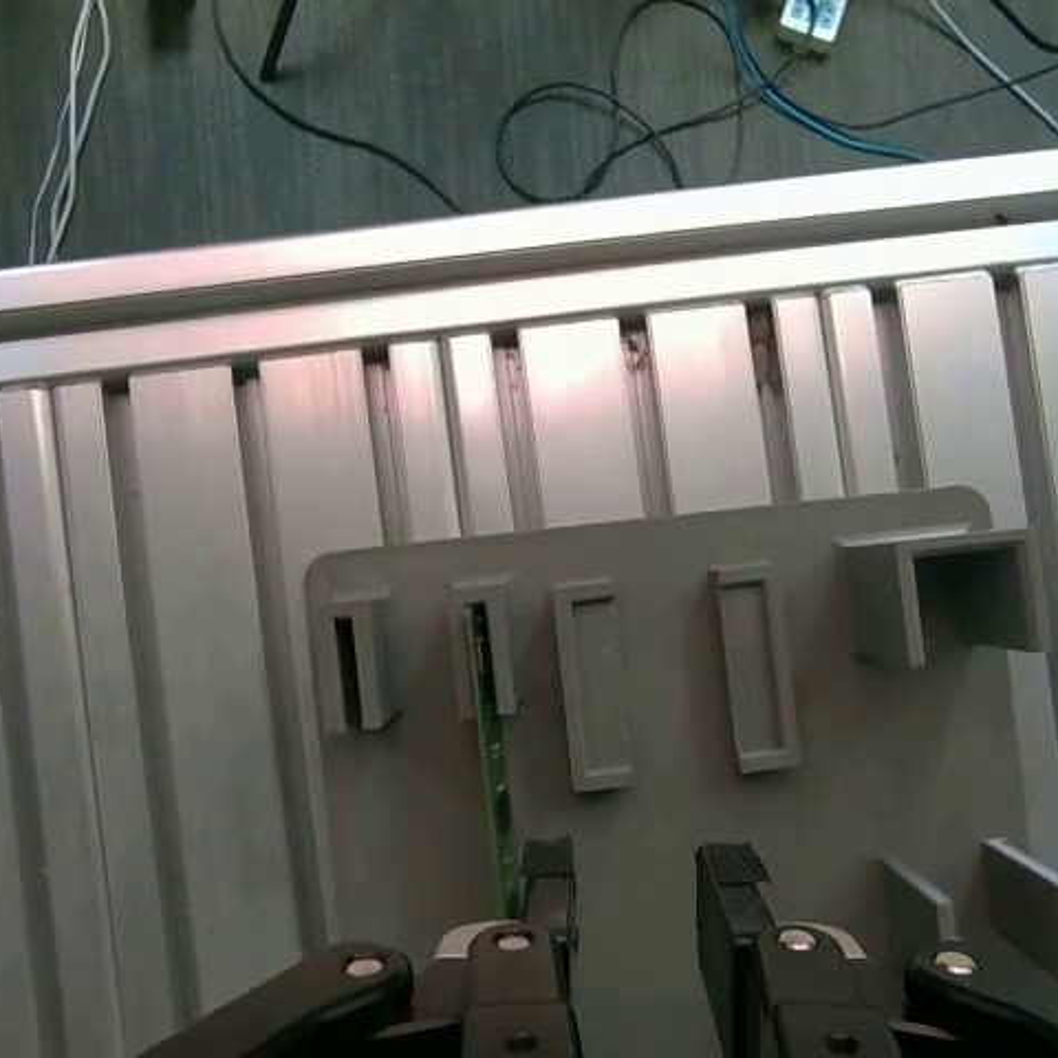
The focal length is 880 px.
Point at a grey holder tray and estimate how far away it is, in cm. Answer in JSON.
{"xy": [768, 677], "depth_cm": 24.9}
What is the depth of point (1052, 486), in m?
0.27
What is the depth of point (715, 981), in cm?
12.7
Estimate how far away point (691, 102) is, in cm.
111.9
